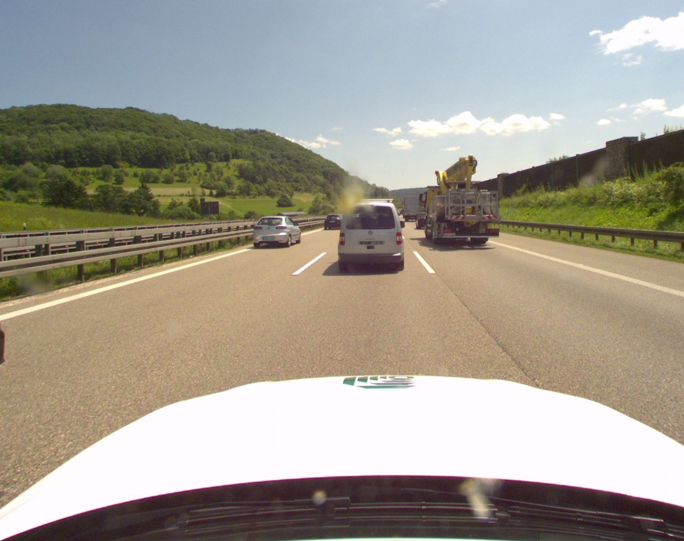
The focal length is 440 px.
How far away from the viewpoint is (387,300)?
301 inches

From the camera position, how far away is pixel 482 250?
53.0 ft

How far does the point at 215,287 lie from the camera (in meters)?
9.60

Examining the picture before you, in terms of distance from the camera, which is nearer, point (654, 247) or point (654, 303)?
point (654, 303)

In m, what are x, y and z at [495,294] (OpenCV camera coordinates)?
(2.78, 0.41, 7.80)

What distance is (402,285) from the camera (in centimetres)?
913

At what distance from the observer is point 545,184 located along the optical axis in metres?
40.5

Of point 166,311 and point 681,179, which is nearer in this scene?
point 166,311

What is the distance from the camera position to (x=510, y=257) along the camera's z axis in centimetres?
1360

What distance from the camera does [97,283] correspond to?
35.8ft

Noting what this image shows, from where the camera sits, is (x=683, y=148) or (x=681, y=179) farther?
(x=683, y=148)

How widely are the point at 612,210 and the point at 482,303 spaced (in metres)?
20.5

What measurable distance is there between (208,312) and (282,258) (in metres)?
8.11

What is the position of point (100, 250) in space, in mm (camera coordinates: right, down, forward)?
(-7423, -672, 14084)

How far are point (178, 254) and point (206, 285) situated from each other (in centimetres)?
757

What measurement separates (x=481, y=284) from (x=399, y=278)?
1.99 m

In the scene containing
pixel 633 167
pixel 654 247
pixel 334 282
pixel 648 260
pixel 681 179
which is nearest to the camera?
pixel 334 282

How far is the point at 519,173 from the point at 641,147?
22.6 metres

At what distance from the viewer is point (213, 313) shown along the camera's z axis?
7.06 meters

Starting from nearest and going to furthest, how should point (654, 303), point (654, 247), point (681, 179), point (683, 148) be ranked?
point (654, 303) → point (654, 247) → point (681, 179) → point (683, 148)

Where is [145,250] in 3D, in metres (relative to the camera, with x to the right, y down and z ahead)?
(-5.85, -0.66, 13.59)

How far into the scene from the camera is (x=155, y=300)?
834 centimetres

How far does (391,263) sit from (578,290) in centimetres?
486
